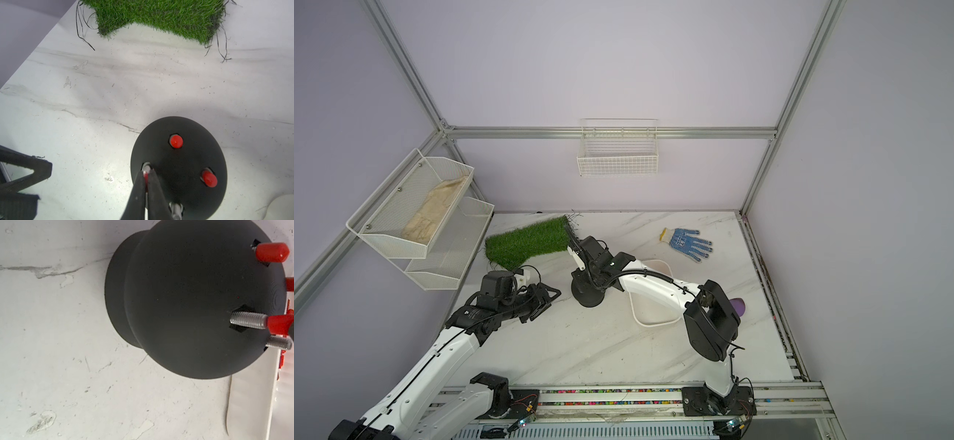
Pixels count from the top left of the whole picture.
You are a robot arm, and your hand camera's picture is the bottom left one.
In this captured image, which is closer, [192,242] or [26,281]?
[192,242]

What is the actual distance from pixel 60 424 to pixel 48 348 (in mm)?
55

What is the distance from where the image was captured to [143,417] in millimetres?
273

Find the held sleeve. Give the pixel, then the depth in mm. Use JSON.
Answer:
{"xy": [278, 324], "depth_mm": 143}

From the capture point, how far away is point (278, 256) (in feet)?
0.508

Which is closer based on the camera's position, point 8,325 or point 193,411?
point 8,325

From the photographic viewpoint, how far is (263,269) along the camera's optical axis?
161mm

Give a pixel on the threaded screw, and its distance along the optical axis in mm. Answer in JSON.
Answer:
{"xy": [247, 319], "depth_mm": 153}

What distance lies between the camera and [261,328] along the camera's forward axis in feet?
0.496

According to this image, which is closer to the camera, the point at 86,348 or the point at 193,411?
the point at 86,348

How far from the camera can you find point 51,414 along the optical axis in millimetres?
218

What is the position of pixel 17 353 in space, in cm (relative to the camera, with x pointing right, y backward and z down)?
(-8.1, -19.8, 1.4)

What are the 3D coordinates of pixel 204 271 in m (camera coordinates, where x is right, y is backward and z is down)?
(0.033, -0.156, -0.031)

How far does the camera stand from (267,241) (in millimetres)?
172

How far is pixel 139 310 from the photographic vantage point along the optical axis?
179mm

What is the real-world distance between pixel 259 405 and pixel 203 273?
215 millimetres

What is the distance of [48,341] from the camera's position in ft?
0.685

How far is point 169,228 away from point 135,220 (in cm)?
7.4

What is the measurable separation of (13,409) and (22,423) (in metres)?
0.012
